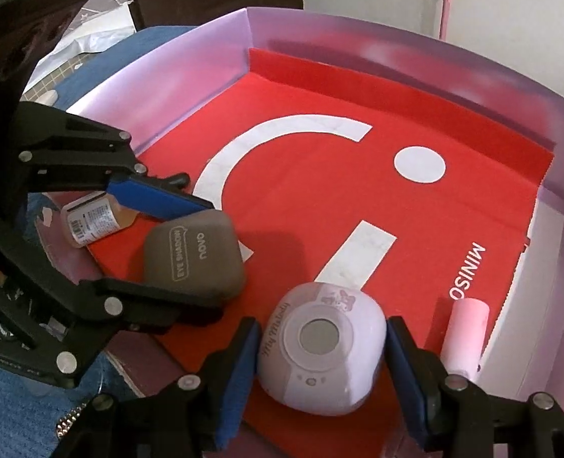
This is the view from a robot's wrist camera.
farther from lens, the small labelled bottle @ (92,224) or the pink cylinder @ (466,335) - the small labelled bottle
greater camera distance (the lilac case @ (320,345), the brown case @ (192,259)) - the brown case
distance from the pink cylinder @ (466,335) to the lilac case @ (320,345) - 5.8 cm
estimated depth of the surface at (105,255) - 16.5 cm
